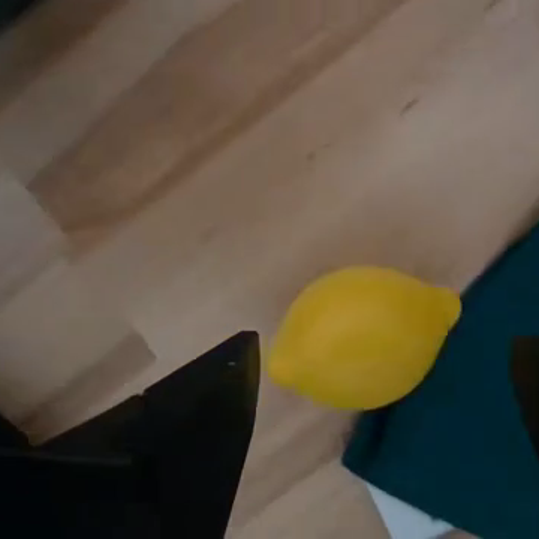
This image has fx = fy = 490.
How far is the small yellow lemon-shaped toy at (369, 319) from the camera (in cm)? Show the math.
Physical span ≈ 4.6 cm
Edge pixels: (330, 404), (393, 270)
Apparent span = sqrt((393 - 330)^2 + (404 - 270)^2) = 148 px
Distance = focal length * physical span / apparent span = 490 * 4.6 / 148 = 15.2 cm
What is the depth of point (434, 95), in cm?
16.0
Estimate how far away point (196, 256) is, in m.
0.162
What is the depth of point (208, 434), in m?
0.076
